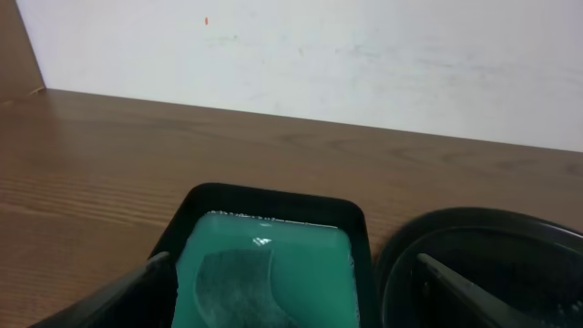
whats the distance gripper tips -> the teal-filled rectangular tray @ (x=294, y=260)
Answer in cm.
Answer: 20.9cm
